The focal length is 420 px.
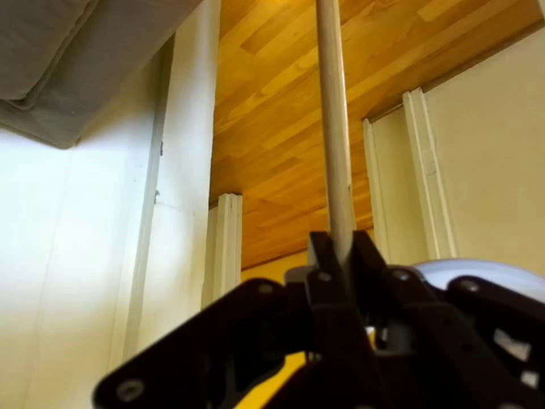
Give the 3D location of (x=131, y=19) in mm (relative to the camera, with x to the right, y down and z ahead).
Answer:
(-111, -146, 327)

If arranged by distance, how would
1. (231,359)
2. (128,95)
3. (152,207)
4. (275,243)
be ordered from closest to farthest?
(231,359), (152,207), (128,95), (275,243)

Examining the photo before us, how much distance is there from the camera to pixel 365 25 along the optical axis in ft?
3.797

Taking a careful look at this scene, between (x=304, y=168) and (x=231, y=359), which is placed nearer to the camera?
(x=231, y=359)

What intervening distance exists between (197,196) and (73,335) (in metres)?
0.235

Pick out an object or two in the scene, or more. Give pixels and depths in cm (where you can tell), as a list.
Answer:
- white tube [512, 287]
- bar [335, 124]: 16.7 cm

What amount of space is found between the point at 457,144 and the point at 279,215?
46.27 inches

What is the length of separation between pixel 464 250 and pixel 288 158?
32.36 inches

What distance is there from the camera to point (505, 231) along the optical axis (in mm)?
1099

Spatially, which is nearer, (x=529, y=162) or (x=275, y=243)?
(x=529, y=162)

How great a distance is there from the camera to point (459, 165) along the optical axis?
1234mm

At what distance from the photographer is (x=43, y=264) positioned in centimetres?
45.4

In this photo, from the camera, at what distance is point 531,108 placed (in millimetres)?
1114

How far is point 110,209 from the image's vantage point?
53.0 centimetres

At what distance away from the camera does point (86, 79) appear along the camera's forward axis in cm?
39.2

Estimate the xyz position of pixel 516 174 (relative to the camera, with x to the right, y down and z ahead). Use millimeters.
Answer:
(643, -80, 1108)

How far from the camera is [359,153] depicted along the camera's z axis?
1685 mm

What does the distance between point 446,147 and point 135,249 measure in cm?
105.4
